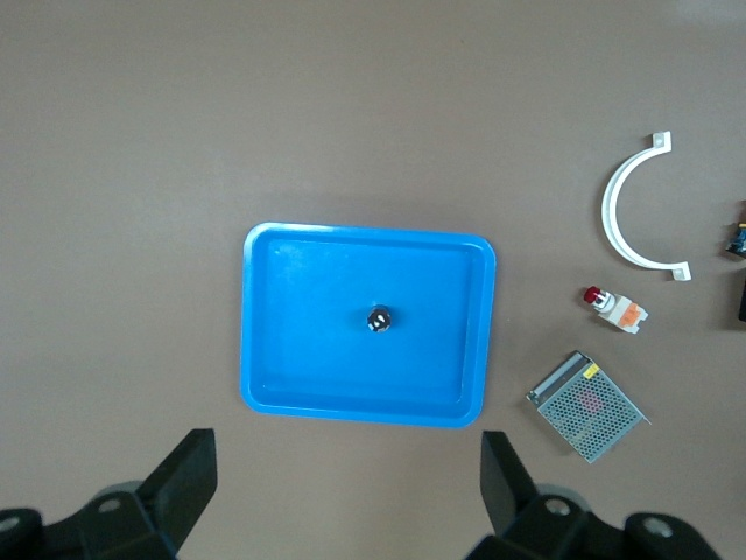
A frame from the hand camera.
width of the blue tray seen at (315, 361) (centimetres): 33.0
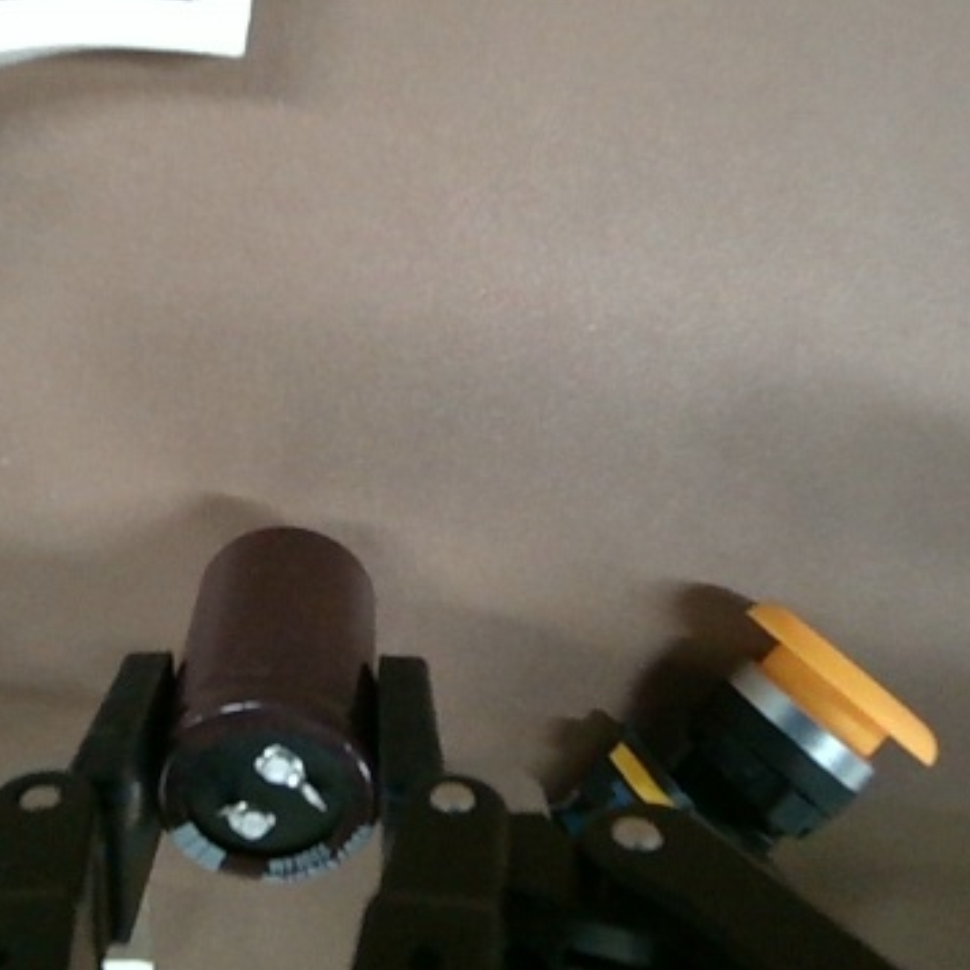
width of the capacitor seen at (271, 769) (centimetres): 2.6
